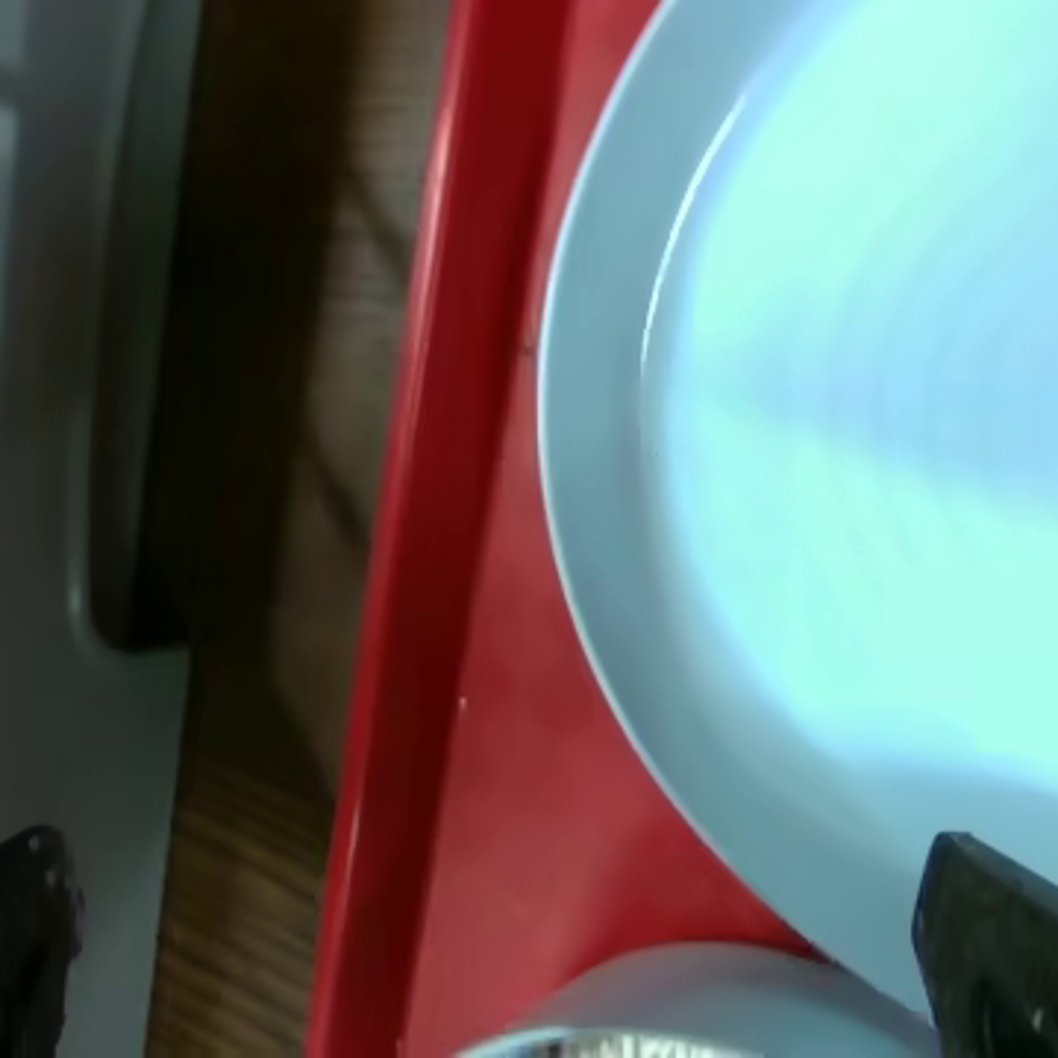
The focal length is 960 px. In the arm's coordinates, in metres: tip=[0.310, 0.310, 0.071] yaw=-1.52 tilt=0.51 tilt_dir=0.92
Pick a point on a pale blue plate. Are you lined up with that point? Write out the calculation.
Pale blue plate: pixel (1038, 412)
Where the gripper would land: (653, 705)
Error right in the picture: about 0.052 m
Error up in the picture: about 0.047 m
Picture right, in the arm's axes = (cos(yaw), sin(yaw)) = (cos(-1.52), sin(-1.52)) = (0.051, -0.999)
Picture up, in the arm's axes = (-sin(yaw), cos(yaw)) = (0.999, 0.051)
Move = error right * picture right + error up * picture up = 0.052 * (0.051, -0.999) + 0.047 * (0.999, 0.051) = (0.050, -0.050) m
New position = tip + move = (0.310, 0.310) + (0.050, -0.050) = (0.360, 0.260) m
Distance to move = sqrt(0.050^2 + (-0.050)^2) = 0.071 m
Lined up (within 0.02 m)? 0.071 >= 0.02, so no
